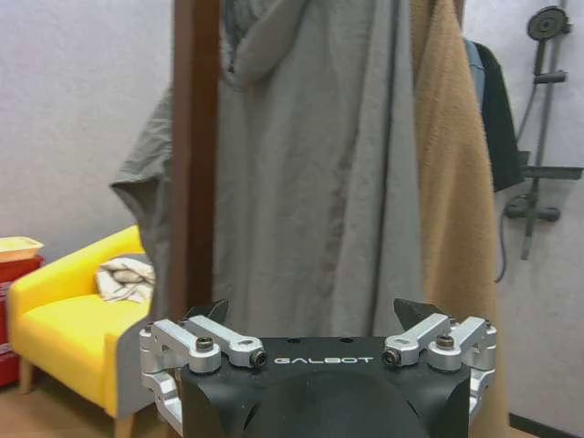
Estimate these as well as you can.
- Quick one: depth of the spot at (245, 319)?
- roughly 0.447 m
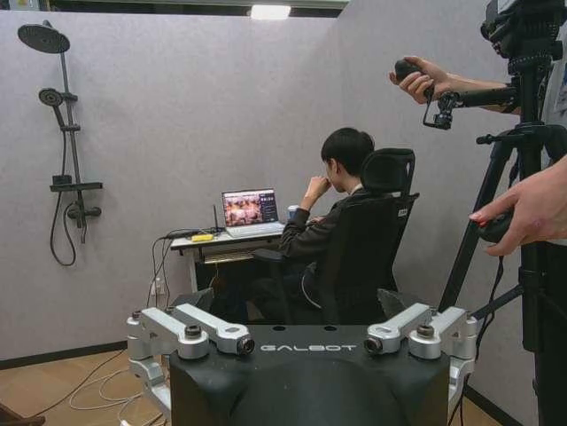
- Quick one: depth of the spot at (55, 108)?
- roughly 2.012 m
